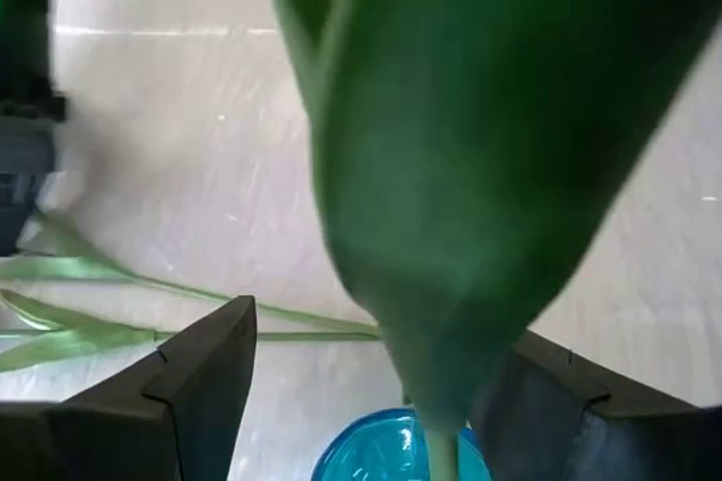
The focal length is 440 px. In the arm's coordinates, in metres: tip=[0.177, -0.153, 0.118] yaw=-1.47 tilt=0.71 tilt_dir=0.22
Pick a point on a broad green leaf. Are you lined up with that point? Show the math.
Broad green leaf: at (40, 267)
Where the gripper would land if lowered vertically: (360, 363)
Error right in the image: about -0.191 m
Error up in the image: about 0.057 m
Image right, in the arm's axes = (cos(yaw), sin(yaw)) = (cos(-1.47), sin(-1.47)) = (0.101, -0.995)
Image up, in the arm's axes = (-sin(yaw), cos(yaw)) = (0.995, 0.101)
Move = error right * image right + error up * image up = -0.191 * (0.101, -0.995) + 0.057 * (0.995, 0.101) = (0.037, 0.196) m
New position = tip + move = (0.177, -0.153) + (0.037, 0.196) = (0.214, 0.043) m
Length of the move = sqrt(0.037^2 + 0.196^2) = 0.199 m
Lined up (within 0.02 m)? 0.199 >= 0.02, so no
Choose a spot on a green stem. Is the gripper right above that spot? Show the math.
Green stem: at (317, 321)
Where the gripper would land if lowered vertically: (360, 363)
Error right in the image: about -0.023 m
Error up in the image: about 0.022 m
Image right, in the arm's axes = (cos(yaw), sin(yaw)) = (cos(-1.47), sin(-1.47)) = (0.101, -0.995)
Image up, in the arm's axes = (-sin(yaw), cos(yaw)) = (0.995, 0.101)
Move = error right * image right + error up * image up = -0.023 * (0.101, -0.995) + 0.022 * (0.995, 0.101) = (0.020, 0.025) m
New position = tip + move = (0.177, -0.153) + (0.020, 0.025) = (0.197, -0.128) m
Length of the move = sqrt(0.020^2 + 0.025^2) = 0.032 m
Lined up (within 0.02 m)? 0.032 >= 0.02, so no
